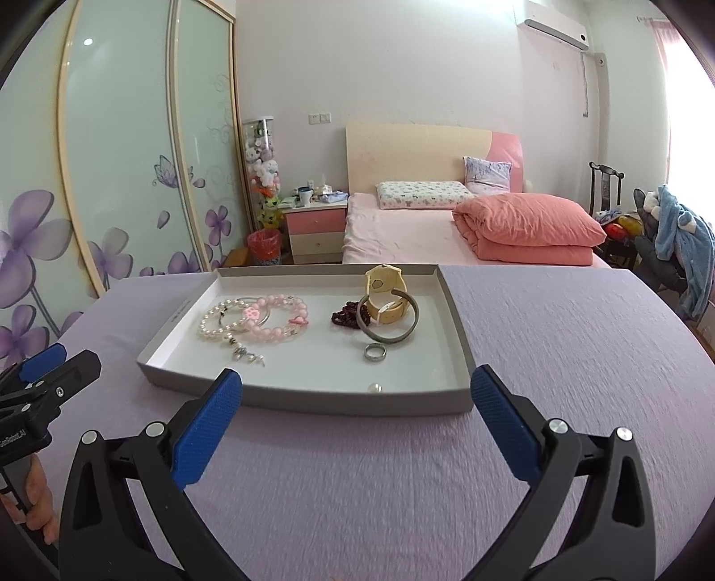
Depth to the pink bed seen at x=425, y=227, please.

1.440 metres

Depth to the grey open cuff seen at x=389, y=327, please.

0.299 metres

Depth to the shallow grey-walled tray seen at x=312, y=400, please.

0.195 metres

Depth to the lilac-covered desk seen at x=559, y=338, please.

0.257 metres

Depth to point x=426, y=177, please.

1.991 metres

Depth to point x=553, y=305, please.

0.313 metres

